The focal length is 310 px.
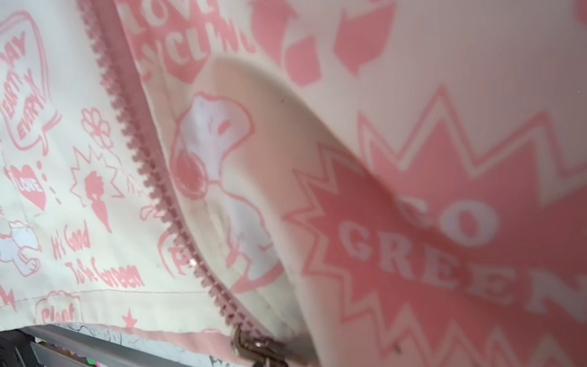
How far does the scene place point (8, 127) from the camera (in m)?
0.136

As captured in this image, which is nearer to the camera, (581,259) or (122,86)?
(581,259)

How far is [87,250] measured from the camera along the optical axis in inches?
5.42

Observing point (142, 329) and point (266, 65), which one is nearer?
point (266, 65)

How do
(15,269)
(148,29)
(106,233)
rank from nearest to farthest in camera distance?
(148,29), (106,233), (15,269)

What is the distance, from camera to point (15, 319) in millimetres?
195

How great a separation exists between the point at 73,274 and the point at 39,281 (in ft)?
0.142

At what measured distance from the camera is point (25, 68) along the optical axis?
116 millimetres

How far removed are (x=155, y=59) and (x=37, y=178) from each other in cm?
10.1

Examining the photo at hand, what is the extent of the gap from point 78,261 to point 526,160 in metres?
0.177

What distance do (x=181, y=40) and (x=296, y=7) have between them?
3.3 centimetres

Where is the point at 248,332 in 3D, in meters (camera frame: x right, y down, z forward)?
(-0.016, 0.047, 0.101)

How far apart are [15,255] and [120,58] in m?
0.165

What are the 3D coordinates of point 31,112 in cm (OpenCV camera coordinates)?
(-10.9, -2.7, 12.3)

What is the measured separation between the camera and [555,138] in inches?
2.43

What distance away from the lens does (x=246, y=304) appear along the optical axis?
9.9 cm

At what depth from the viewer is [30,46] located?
0.110 m

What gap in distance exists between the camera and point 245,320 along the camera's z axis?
100 mm

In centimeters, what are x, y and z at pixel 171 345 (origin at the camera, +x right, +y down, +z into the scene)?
(-6.1, 7.5, 14.5)

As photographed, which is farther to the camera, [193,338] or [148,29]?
[193,338]

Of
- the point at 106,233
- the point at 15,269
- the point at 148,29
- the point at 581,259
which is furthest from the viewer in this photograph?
the point at 15,269

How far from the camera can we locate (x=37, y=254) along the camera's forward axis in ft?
0.539
